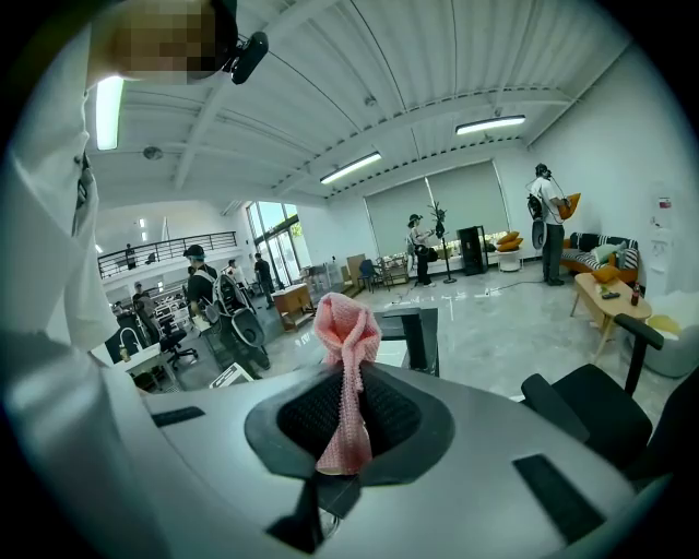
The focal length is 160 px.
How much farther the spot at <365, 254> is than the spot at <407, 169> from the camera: 3.9 ft.
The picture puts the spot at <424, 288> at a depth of 11.1 ft.
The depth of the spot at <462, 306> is 7.2 ft.
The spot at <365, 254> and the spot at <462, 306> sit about 10.3 ft from each other.
